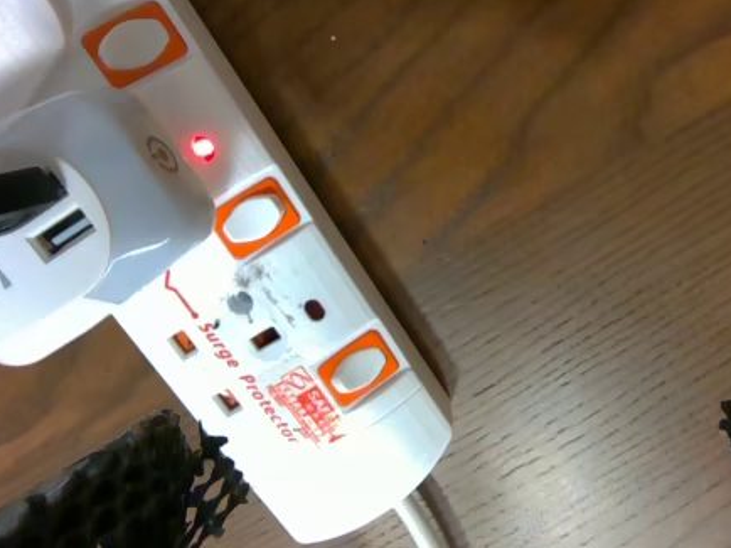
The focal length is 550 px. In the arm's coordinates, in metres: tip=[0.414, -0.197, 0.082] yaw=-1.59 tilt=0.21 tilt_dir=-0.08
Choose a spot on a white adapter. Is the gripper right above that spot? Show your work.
White adapter: pixel (29, 253)
Where the gripper would land: (442, 291)
Offset right in the image ≈ -0.089 m
Offset up in the image ≈ 0.026 m
Image right, in the arm's axes = (cos(yaw), sin(yaw)) = (cos(-1.59), sin(-1.59)) = (-0.019, -1.000)
Image up, in the arm's axes = (-sin(yaw), cos(yaw)) = (1.000, -0.019)
Move = offset right × image right + offset up × image up = -0.089 × (-0.019, -1.000) + 0.026 × (1.000, -0.019) = (0.028, 0.089) m
Goal = tip + move = (0.414, -0.197) + (0.028, 0.089) = (0.442, -0.108) m
Length of the move = √(0.028² + 0.089²) = 0.093 m
Lined up (within 0.02 m)? 0.093 ≥ 0.02, so no
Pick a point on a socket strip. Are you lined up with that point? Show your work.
Socket strip: pixel (273, 302)
Where the gripper would land: (442, 291)
Offset right in the image ≈ -0.047 m
Offset up in the image ≈ 0.004 m
Image right, in the arm's axes = (cos(yaw), sin(yaw)) = (cos(-1.59), sin(-1.59)) = (-0.019, -1.000)
Image up, in the arm's axes = (-sin(yaw), cos(yaw)) = (1.000, -0.019)
Move = offset right × image right + offset up × image up = -0.047 × (-0.019, -1.000) + 0.004 × (1.000, -0.019) = (0.005, 0.047) m
Goal = tip + move = (0.414, -0.197) + (0.005, 0.047) = (0.419, -0.150) m
Length of the move = √(0.005² + 0.047²) = 0.047 m
Lined up (within 0.02 m)? 0.047 ≥ 0.02, so no
